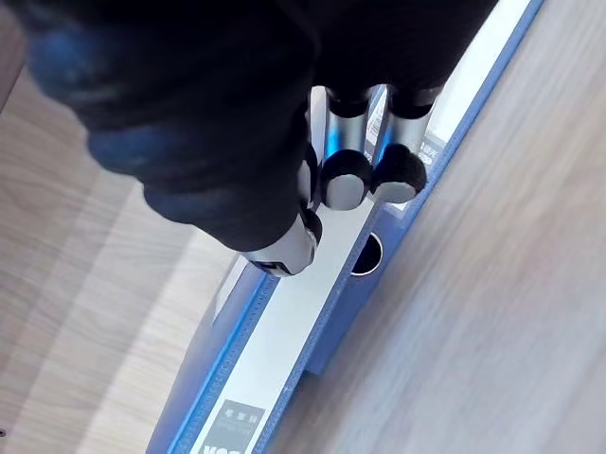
depth separation point <289, 263> to point <488, 160> (inches): 3
camera depth of point <192, 372> (inches): 7
point <201, 183> compared to point <74, 368>, nearer: point <201, 183>
point <405, 178> range from camera (inches): 5
distance between point <289, 263> and point <74, 368> (inches): 18
range point <405, 178> to point <201, 183> (inches): 3
point <478, 331> depth (from camera) (inches): 5
